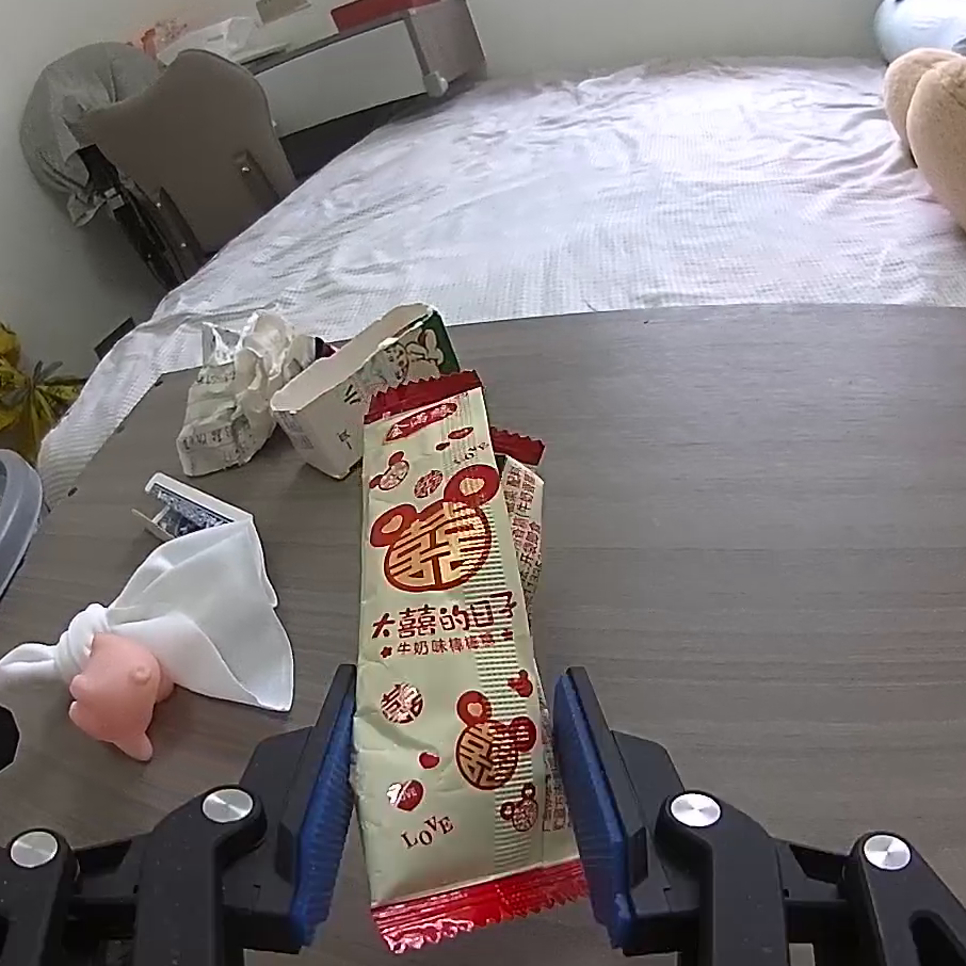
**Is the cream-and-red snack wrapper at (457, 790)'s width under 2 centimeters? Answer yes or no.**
No.

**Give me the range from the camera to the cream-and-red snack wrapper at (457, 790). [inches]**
3.8

